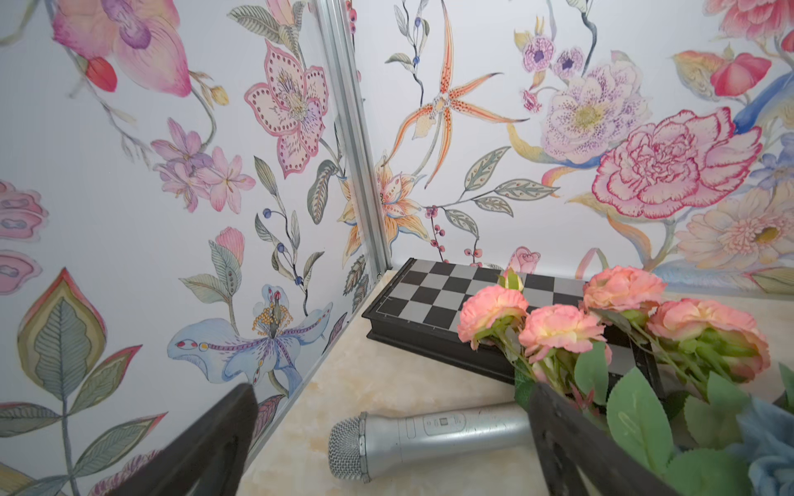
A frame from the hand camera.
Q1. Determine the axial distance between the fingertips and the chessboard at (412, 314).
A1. 23.1 cm

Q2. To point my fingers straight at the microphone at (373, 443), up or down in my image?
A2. down

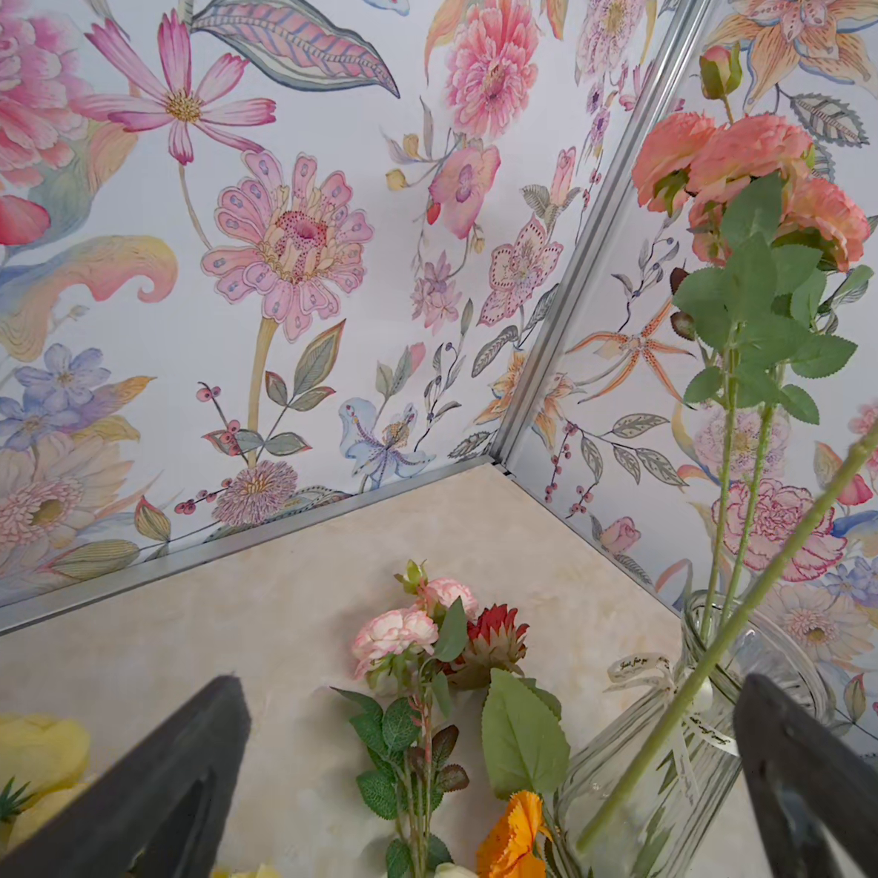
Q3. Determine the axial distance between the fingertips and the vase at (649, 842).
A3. 12.5 cm

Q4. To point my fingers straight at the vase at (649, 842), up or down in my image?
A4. down

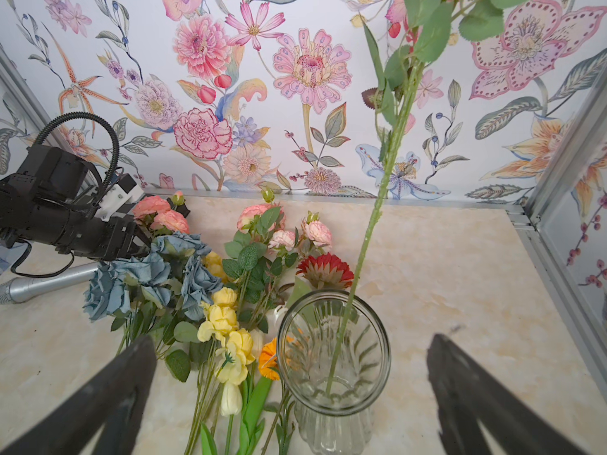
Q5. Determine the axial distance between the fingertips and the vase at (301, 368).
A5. 10.2 cm

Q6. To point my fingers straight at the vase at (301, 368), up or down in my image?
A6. down

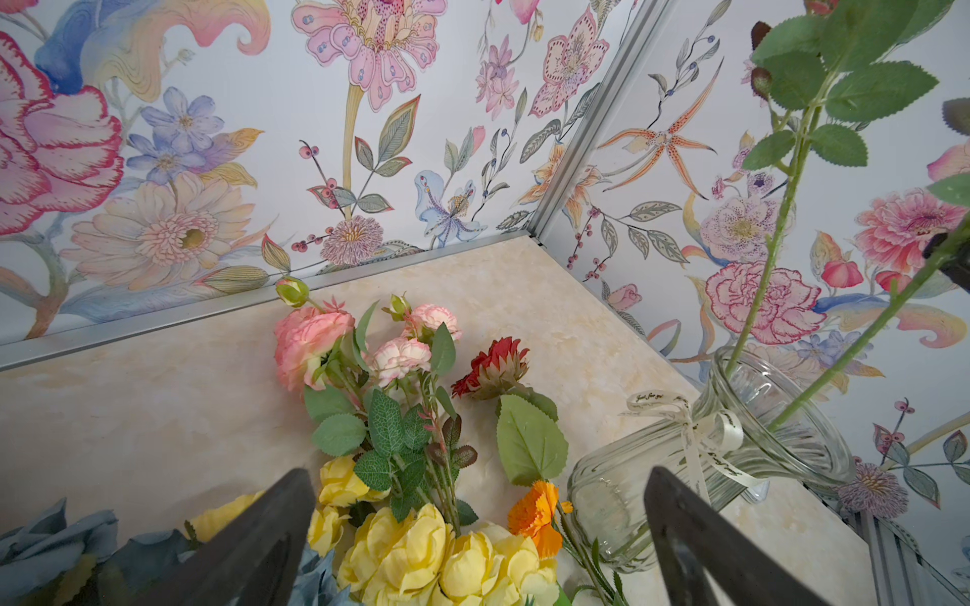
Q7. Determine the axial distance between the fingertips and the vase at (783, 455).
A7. 7.7 cm

